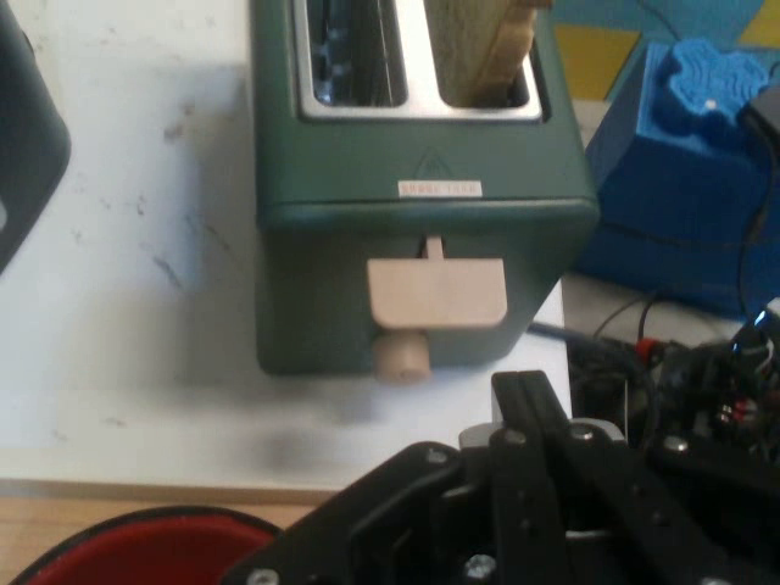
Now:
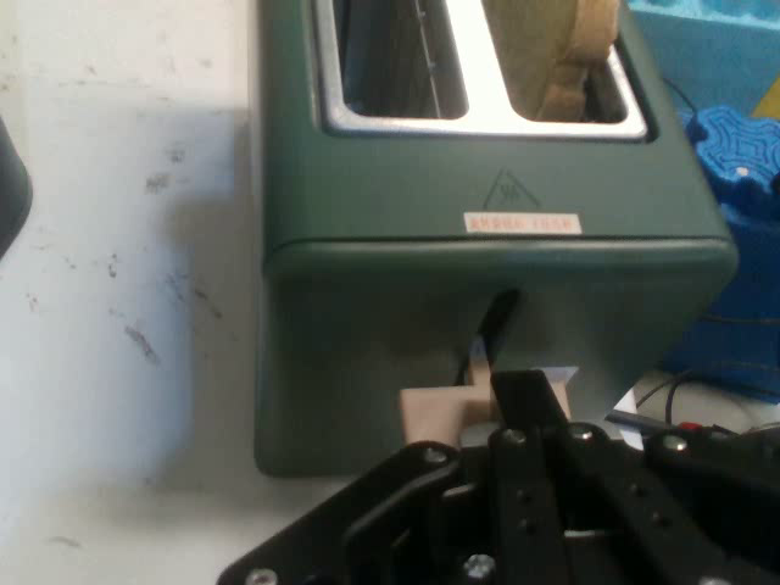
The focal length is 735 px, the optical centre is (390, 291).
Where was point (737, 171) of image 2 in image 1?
[706, 104]
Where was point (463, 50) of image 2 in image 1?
[407, 49]
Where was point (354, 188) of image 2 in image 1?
[319, 163]
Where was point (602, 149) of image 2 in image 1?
[506, 129]
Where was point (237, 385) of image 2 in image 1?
[243, 303]
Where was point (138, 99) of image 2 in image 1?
[153, 58]
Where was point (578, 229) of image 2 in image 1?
[480, 192]
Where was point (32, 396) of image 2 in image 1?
[82, 311]
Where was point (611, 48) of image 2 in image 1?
[523, 44]
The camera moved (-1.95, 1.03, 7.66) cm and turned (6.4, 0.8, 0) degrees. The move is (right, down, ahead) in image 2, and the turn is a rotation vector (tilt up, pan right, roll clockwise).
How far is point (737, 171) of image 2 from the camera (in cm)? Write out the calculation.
Match in image 1: (706, 104)
Lens distortion: small
Corrected for the turn = (706, 104) rotated by (-6.4, -0.8, 0) degrees = (687, 190)
Disparity in x = 687 - 737 = -50 px
Pixels from centre = 687 - 390 = 297 px
Depth = (focal length × move right - pixels from centre × move ahead) / disparity = (735 × (-1.95) - 297 × 7.66) / (-50) = (-1433.25 - 2275.02) / (-50) = -3708.27 / (-50) = 74.2 cm
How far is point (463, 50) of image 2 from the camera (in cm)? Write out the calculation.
Match in image 1: (407, 49)
Lens distortion: small
Corrected for the turn = (407, 49) rotated by (-6.4, -0.8, 0) degrees = (396, 137)
Disparity in y = 137 - 50 = 87 px
Pixels from centre = 137 - 291 = -154 px
Depth = (focal length × move down - pixels from centre × move ahead) / disparity = (735 × 1.03 - (-154) × 7.66) / 87 = (757.05 - (-1179.64)) / 87 = 1936.69 / 87 = 22.3 cm
